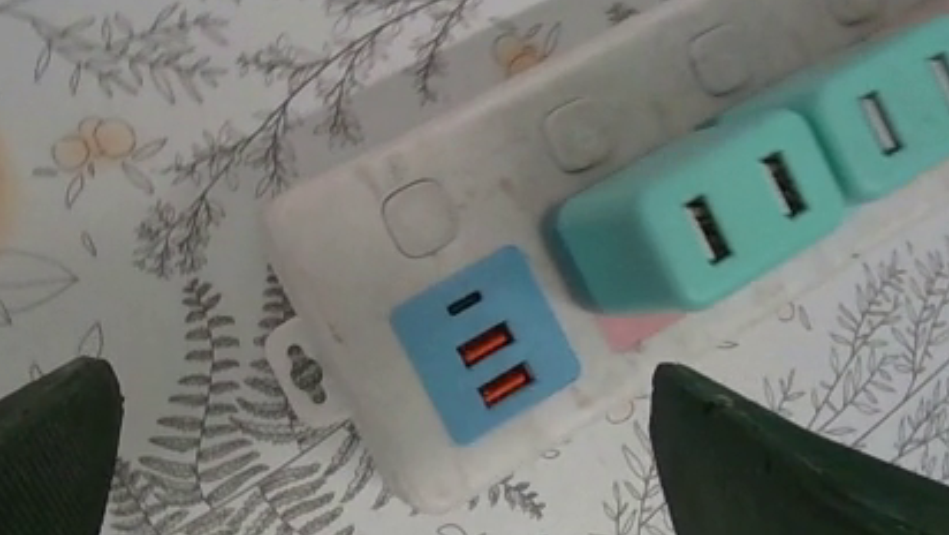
If the white power strip were mistakenly moved to exactly where the teal plug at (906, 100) is, would it shift to the right or left? Answer in JSON.
=> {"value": "right"}
If the teal plug were knocked directly away from the white power strip, would it slide toward the left or right edge of the picture? Answer in JSON.
=> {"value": "right"}
